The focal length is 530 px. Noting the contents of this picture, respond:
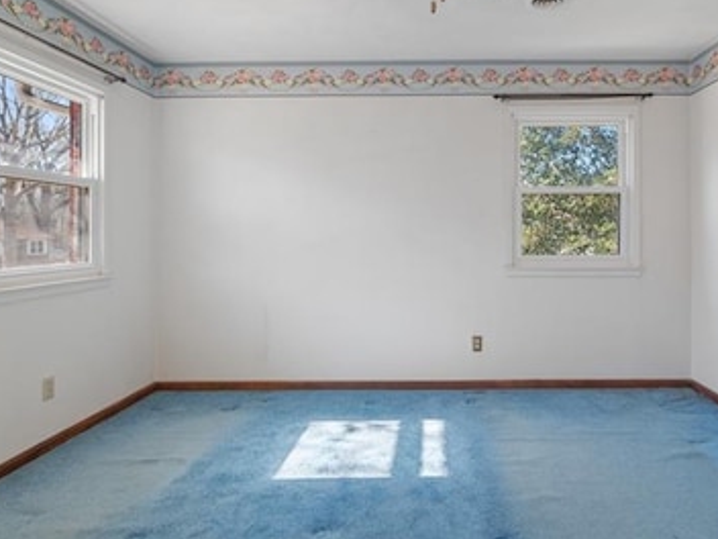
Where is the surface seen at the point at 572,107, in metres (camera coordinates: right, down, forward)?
(1.52, -1.15, 3.47)

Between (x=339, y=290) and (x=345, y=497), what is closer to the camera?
(x=345, y=497)

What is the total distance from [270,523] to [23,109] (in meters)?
2.34

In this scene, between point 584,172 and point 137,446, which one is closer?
point 137,446

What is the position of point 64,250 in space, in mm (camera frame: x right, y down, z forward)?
(-1615, -129, 3208)

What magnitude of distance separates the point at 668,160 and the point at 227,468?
11.0 feet

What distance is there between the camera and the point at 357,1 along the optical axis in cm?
260

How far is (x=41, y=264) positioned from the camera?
119 inches

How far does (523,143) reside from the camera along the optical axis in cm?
360

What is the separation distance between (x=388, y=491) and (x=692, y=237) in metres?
2.70

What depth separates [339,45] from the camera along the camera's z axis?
3287 millimetres

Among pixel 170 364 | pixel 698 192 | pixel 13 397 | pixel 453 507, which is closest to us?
pixel 453 507

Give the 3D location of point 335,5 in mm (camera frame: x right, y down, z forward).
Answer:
(-108, -1378, 2662)

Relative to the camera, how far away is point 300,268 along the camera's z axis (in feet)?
12.4

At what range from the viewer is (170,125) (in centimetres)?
384

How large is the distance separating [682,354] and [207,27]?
3.75 m

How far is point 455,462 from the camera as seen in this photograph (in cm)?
258

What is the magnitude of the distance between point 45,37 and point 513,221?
2902mm

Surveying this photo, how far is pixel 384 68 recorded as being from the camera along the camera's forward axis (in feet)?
11.8

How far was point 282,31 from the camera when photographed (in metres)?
3.08

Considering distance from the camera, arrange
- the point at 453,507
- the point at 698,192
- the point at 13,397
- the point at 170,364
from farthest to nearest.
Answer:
the point at 170,364 > the point at 698,192 > the point at 13,397 > the point at 453,507

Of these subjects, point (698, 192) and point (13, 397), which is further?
point (698, 192)

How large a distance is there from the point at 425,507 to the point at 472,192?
2116mm
